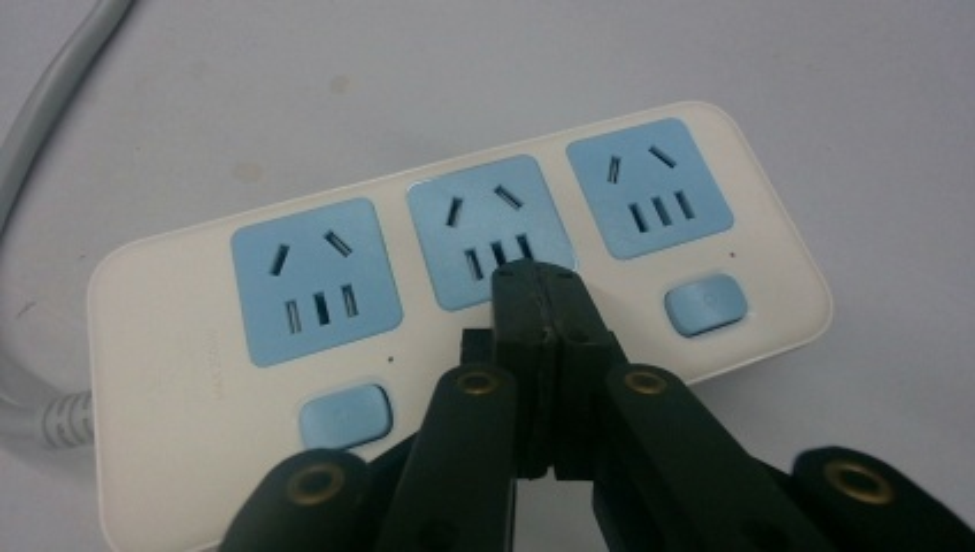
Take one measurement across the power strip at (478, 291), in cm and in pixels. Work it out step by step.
True span: about 16.5 cm
Edges: (97, 420), (774, 191)
Span in pixels = sqrt((774 - 97)^2 + (420 - 191)^2) = 715 px
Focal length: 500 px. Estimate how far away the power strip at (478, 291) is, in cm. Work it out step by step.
Depth = focal length * true span / span in pixels = 500 * 16.5 / 715 = 11.5 cm
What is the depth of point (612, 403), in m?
0.067
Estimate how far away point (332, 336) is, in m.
0.110
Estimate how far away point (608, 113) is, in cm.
17.0
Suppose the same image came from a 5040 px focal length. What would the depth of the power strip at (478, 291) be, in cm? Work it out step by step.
Depth = focal length * true span / span in pixels = 5040 * 16.5 / 715 = 116.3 cm
